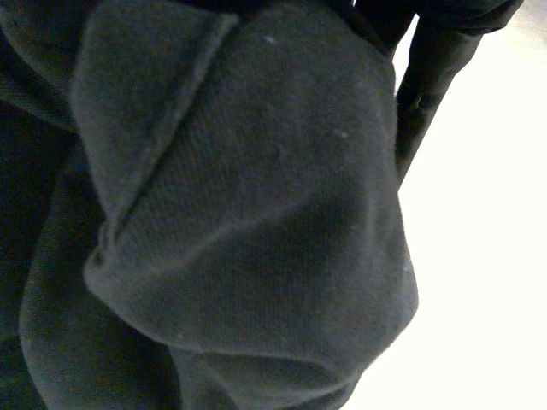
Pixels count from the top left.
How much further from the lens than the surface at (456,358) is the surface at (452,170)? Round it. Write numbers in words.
Sixteen centimetres.
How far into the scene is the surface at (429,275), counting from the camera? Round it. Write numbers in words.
Fifty-five centimetres.
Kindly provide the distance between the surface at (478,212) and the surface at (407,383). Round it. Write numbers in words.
Thirty-four centimetres.
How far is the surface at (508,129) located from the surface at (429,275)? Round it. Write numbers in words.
Forty-two centimetres.
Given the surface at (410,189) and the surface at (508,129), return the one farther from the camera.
The surface at (508,129).
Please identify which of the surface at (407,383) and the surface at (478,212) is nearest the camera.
The surface at (407,383).
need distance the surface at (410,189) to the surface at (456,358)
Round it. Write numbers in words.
Twenty-eight centimetres.
